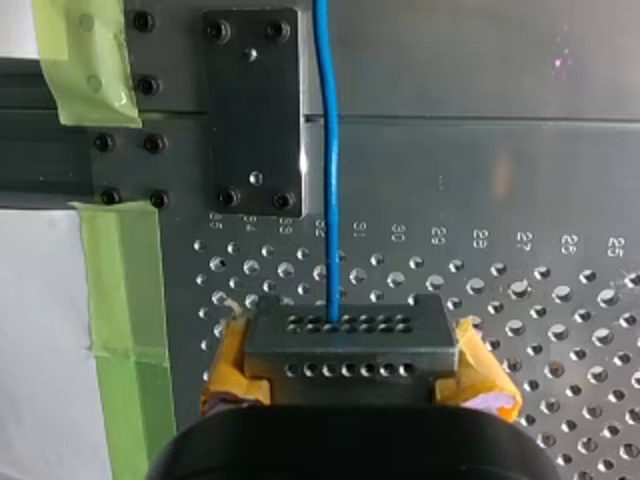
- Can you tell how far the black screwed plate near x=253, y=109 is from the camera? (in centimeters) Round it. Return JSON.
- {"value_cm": 30}
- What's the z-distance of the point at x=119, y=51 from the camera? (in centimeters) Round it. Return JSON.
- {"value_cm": 32}
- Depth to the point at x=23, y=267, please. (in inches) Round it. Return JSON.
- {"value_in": 15}
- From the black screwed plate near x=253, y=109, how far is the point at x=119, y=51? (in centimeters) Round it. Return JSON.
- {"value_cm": 8}
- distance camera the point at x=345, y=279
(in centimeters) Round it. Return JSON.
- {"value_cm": 32}
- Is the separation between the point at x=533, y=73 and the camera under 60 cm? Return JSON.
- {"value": true}
